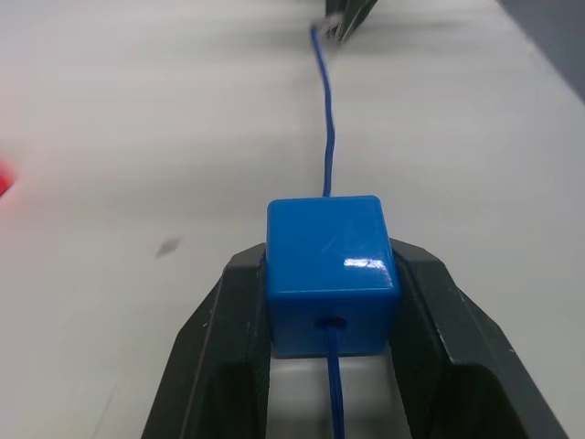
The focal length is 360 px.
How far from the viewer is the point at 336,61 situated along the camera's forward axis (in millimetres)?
189

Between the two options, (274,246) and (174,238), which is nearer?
(274,246)

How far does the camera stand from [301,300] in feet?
0.242

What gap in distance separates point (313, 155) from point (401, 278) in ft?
0.264

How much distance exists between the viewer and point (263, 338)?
7.0cm

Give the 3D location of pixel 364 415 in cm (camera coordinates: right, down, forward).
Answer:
(1.7, 4.7, 8.4)

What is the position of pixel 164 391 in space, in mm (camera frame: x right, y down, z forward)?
(-21, 28, 57)

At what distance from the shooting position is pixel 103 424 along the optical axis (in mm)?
88

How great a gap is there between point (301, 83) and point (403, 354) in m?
0.142

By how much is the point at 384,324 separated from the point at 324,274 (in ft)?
0.060

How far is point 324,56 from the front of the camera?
7.63 inches

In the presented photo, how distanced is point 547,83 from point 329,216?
15.4cm

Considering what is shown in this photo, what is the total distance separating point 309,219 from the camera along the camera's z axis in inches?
3.38

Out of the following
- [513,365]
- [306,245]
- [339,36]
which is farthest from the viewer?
[339,36]

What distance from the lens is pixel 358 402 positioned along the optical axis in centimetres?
8.6

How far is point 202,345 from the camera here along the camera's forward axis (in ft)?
0.205

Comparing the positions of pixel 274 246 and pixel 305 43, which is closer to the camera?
pixel 274 246

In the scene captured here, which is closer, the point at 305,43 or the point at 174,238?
the point at 174,238

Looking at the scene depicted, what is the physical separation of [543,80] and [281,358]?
17.9cm

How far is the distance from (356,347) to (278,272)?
0.094 ft

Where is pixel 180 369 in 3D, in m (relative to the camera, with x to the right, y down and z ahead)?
(-0.019, 0.025, 0.060)

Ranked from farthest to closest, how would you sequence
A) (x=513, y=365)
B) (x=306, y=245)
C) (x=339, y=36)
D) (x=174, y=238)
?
(x=339, y=36), (x=174, y=238), (x=306, y=245), (x=513, y=365)

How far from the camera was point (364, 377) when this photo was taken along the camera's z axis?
0.295 ft
